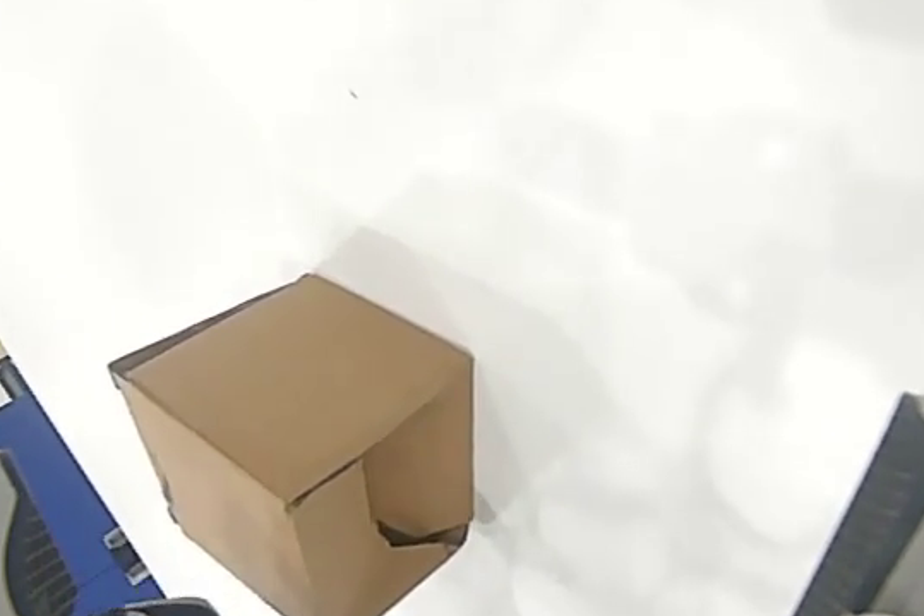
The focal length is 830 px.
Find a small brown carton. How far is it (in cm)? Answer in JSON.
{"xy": [299, 429], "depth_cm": 23.8}
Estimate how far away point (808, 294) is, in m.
0.175
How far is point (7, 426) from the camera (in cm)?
127.7
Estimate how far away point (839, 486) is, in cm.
19.4
